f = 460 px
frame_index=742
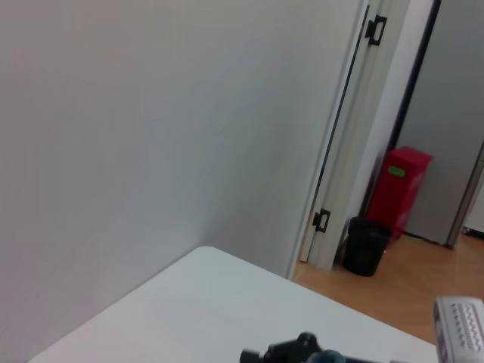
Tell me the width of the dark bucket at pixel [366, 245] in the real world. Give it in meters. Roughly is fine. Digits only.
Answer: 0.2
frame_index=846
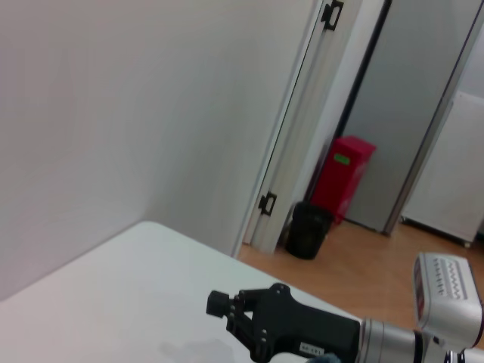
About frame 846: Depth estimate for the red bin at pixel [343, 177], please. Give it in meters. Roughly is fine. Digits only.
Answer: 2.7
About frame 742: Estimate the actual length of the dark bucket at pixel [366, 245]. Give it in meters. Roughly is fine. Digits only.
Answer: 0.3
